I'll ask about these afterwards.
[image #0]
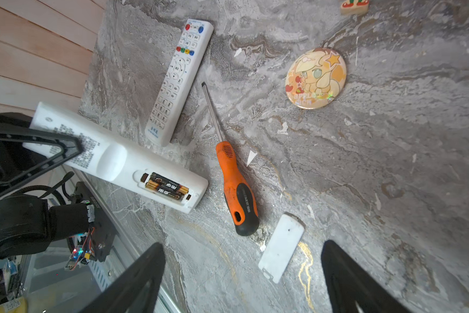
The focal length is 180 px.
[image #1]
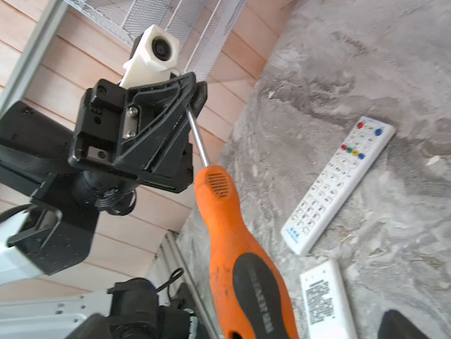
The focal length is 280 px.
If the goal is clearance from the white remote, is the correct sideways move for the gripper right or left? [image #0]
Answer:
Right.
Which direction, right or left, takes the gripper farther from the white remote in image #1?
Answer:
Left.
